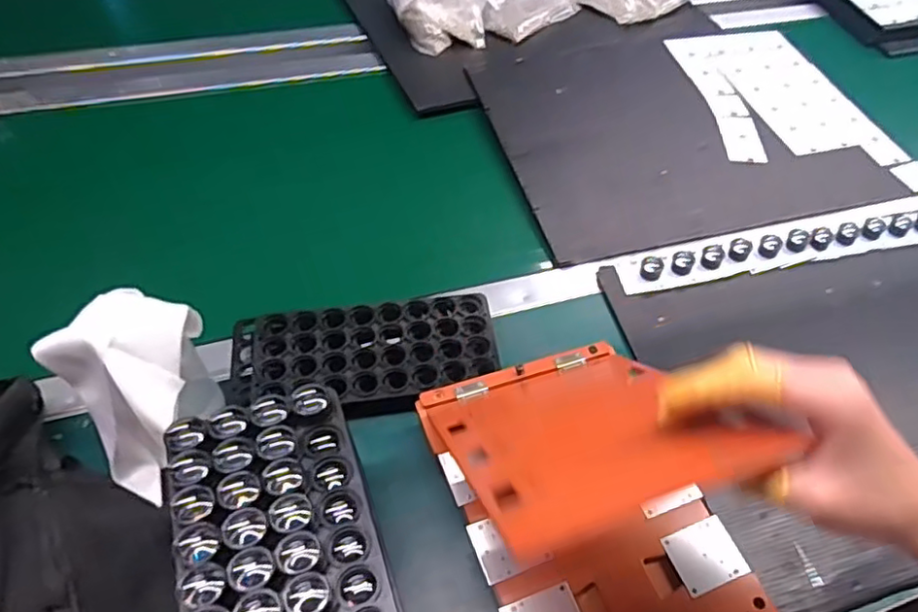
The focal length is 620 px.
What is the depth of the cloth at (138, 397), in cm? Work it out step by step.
Endpoints: (49, 333), (162, 504)
Real span ~ 14.3 cm
Apparent span = sqrt((162 - 49)**2 + (504 - 333)**2) = 205 px
Depth = focal length * real span / apparent span = 620 * 14.3 / 205 = 43.2 cm
